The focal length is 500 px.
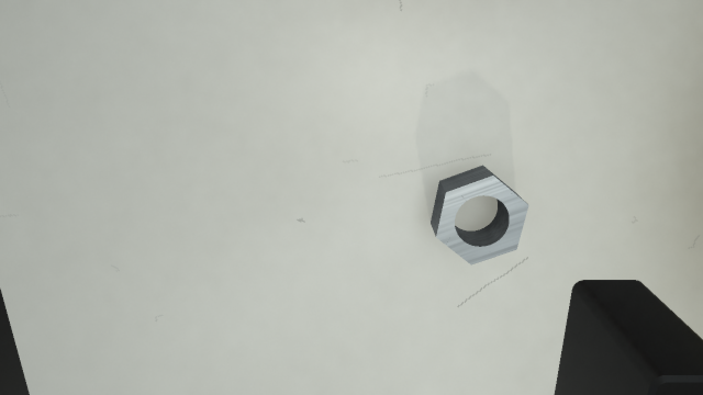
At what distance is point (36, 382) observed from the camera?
0.625 ft

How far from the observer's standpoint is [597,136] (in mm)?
159

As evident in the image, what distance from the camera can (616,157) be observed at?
0.529 ft

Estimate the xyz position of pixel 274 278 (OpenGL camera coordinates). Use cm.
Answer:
(-2.7, -2.8, -17.6)

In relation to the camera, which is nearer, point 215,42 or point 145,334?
point 215,42

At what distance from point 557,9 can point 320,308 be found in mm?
124

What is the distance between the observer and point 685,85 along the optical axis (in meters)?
0.154

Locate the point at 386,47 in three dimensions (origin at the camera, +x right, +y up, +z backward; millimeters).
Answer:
(11, 46, -153)

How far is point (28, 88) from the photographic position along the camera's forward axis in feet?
0.518

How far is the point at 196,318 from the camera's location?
181 millimetres

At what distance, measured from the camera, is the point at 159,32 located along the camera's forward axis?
152 millimetres

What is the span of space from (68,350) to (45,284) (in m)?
0.027

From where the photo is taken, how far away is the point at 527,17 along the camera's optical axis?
0.149 m

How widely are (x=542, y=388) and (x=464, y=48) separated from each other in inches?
5.02

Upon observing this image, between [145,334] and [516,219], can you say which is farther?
[145,334]

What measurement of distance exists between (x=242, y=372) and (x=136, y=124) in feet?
0.318
